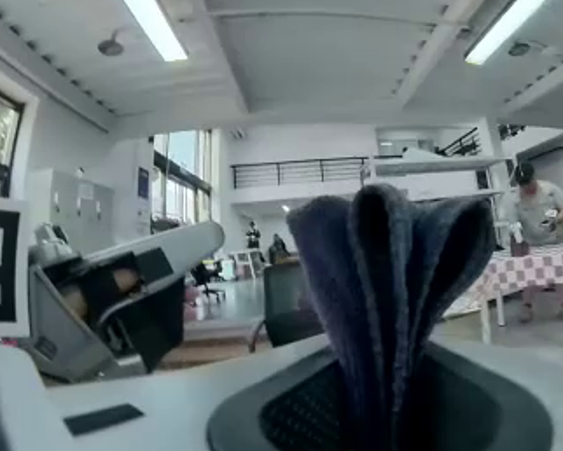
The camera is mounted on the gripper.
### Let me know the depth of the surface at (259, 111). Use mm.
3283 millimeters.

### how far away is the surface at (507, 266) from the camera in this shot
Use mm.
1453 millimeters.

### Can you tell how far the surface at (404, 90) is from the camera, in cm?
268.5 centimeters.

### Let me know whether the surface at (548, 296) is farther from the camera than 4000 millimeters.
No.

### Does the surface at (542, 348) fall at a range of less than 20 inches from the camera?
No.

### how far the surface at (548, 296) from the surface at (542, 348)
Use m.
1.397 meters.

